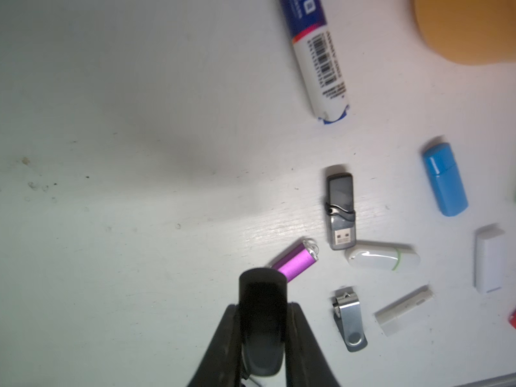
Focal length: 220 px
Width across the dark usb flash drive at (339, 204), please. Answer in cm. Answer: It measures about 1.9 cm.
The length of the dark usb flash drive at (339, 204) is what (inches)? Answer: 2.2 in, roughly.
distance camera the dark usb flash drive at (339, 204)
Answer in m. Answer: Estimated at 0.149 m.
